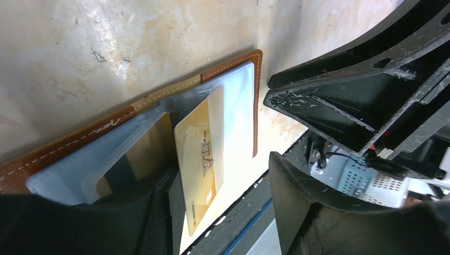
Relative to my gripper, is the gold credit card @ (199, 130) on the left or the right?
Left, judging by the image.
